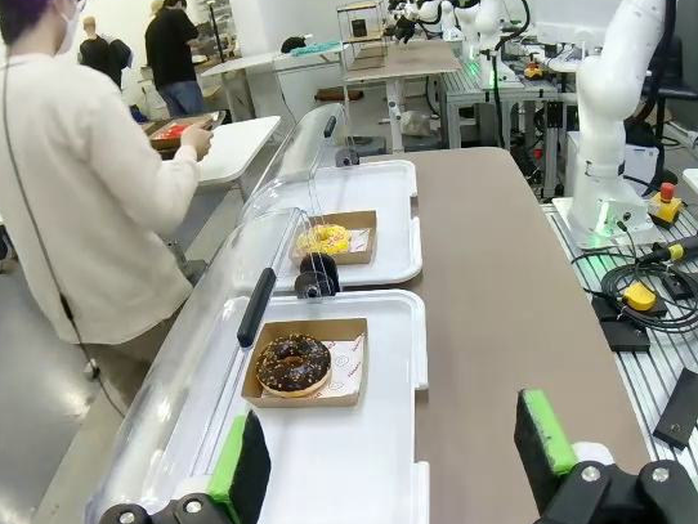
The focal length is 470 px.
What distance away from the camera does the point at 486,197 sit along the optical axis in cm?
89.1

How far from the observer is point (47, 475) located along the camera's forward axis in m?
1.419

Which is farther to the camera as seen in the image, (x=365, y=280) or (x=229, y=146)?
(x=229, y=146)

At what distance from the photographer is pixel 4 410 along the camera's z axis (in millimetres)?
1729

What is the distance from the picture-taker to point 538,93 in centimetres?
232.5

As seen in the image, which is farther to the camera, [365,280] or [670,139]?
[670,139]

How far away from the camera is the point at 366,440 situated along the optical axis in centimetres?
47.5

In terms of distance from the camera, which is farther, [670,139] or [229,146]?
[670,139]

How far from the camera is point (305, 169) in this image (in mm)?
653

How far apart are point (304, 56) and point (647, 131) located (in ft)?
7.861

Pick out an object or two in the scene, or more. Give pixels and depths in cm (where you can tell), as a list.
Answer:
- yellow-glazed donut (322,238)
- person (77,193): 65.6 cm
- chocolate donut (294,363): 55.6 cm

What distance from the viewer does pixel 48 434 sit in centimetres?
160.0

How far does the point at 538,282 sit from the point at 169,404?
0.532 meters

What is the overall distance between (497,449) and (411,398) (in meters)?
0.111

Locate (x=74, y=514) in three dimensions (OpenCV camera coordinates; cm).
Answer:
(-96.5, 87.6, 126.2)

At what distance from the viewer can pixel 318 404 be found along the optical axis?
0.514 m

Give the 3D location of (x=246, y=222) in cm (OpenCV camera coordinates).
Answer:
(-12.8, -5.0, 57.2)

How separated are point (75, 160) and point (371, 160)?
2.237 ft
